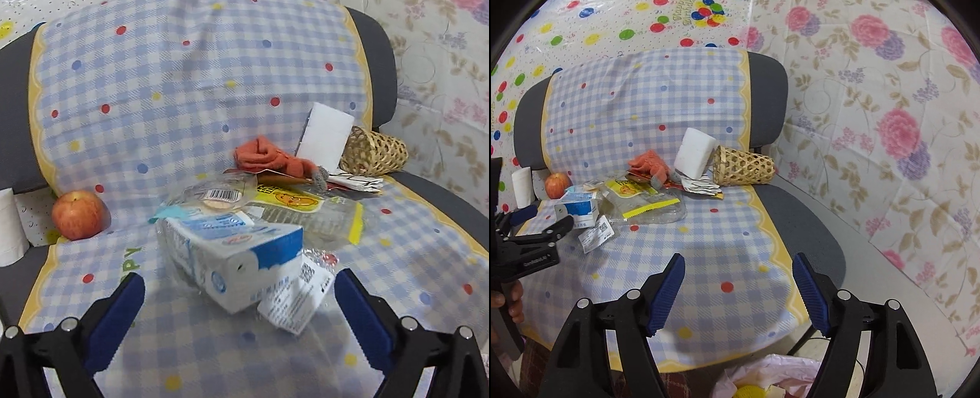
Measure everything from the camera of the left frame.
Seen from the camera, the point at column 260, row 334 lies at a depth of 14.9 centimeters.
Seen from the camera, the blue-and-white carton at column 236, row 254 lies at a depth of 12.7 centimeters.
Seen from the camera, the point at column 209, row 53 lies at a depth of 28.8 centimeters.
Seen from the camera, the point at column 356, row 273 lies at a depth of 20.1 centimeters.
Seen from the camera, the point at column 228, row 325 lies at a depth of 15.7 centimeters.
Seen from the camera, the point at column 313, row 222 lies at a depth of 20.4 centimeters.
